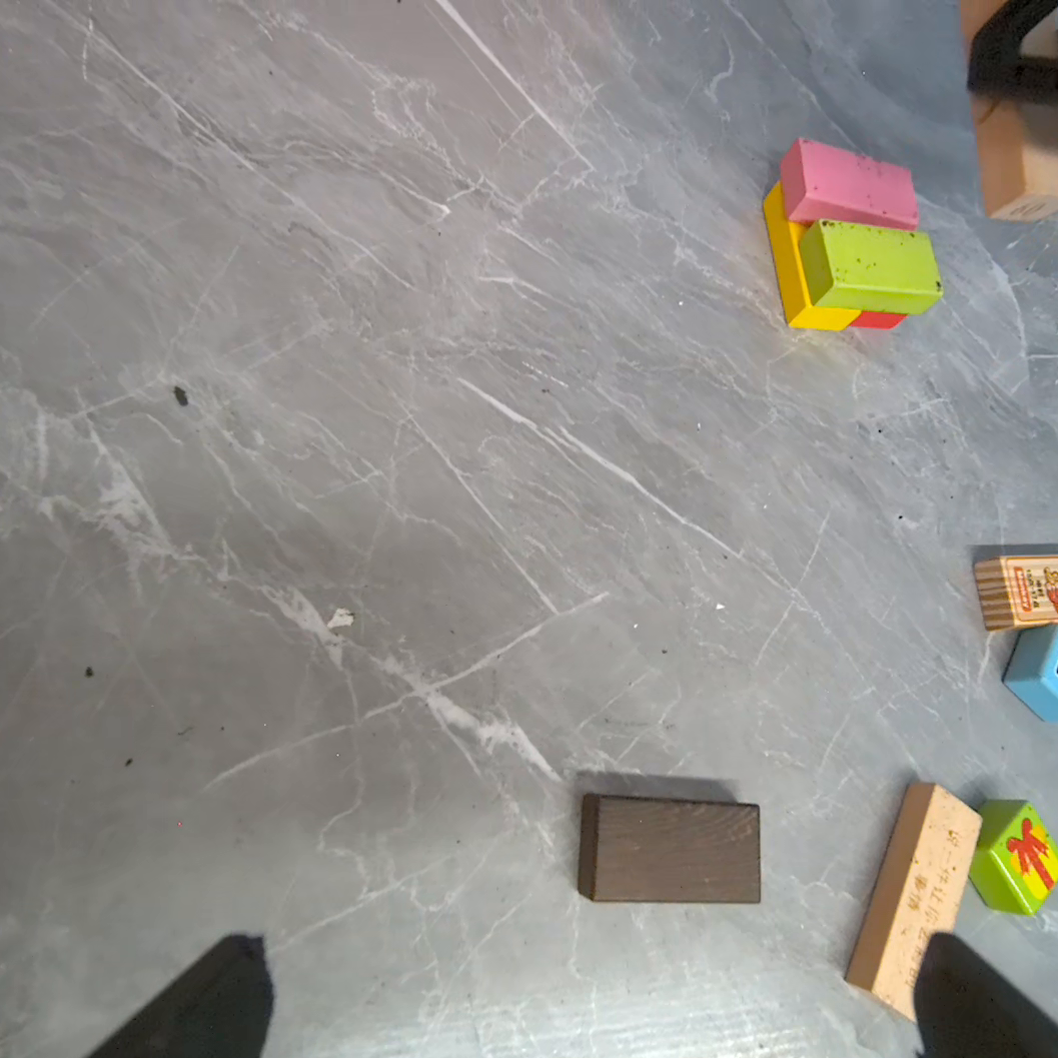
* **estimated width of the green cube near (x=867, y=268):** 34 millimeters
* **length estimate for the dark brown block:** 61 millimeters
* **farther item, the dark brown block vs the small blue wooden cube near (x=1053, y=673):** the small blue wooden cube
